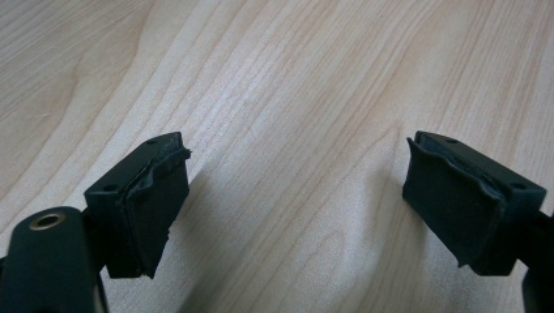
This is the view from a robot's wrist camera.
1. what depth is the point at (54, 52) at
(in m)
0.128 meters
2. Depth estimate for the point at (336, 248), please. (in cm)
9.4 centimeters
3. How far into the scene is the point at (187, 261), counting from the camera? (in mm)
92 millimeters
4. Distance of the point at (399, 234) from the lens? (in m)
0.095 meters
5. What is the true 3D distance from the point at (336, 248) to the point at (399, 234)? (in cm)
2.2 centimeters
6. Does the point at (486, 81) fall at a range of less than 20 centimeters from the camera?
Yes
